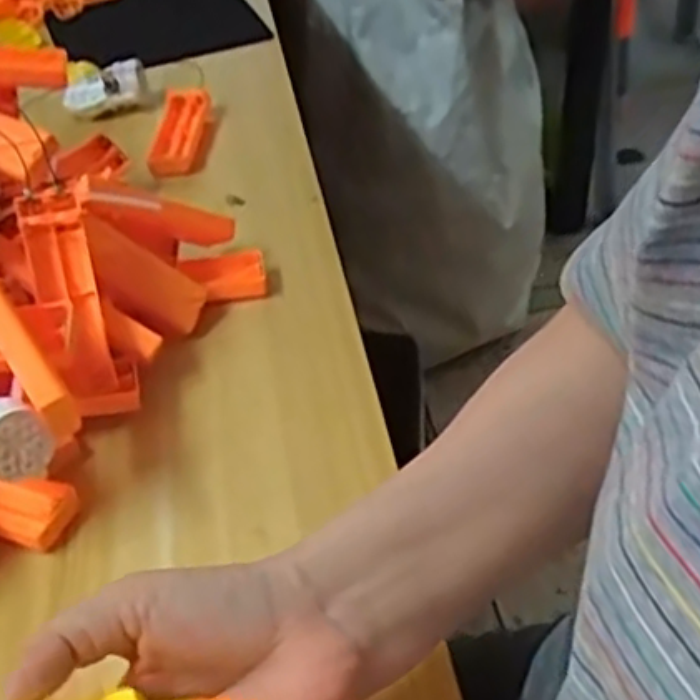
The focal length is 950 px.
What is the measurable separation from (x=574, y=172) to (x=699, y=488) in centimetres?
167.7

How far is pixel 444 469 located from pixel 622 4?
1.550m

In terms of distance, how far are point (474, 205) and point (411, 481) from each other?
3.613 feet

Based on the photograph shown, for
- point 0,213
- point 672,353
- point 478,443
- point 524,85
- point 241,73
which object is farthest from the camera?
point 524,85

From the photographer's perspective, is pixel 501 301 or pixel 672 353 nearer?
pixel 672 353

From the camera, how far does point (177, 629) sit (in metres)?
0.299

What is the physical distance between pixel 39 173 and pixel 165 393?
0.142 meters

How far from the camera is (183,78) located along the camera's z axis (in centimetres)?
86.6

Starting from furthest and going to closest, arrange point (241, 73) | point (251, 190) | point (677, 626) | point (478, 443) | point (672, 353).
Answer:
point (241, 73) → point (251, 190) → point (478, 443) → point (672, 353) → point (677, 626)

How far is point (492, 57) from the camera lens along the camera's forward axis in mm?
1416

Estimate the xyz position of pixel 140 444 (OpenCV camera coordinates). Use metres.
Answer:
(-0.112, 0.051, 0.499)

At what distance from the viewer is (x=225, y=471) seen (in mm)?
489

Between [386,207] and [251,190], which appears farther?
[386,207]

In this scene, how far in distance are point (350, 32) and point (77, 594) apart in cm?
100.5

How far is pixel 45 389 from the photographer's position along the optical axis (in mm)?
427

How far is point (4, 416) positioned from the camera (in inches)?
16.17

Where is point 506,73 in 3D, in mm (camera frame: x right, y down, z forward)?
(233, -412, 1461)

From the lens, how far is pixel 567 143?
1.789 m

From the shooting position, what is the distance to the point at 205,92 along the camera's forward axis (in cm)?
80.2

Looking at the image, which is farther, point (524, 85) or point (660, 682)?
point (524, 85)

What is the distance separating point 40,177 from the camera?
53.4 centimetres

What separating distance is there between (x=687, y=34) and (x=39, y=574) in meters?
2.531

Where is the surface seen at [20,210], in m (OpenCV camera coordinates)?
(-0.175, -0.074, 0.500)
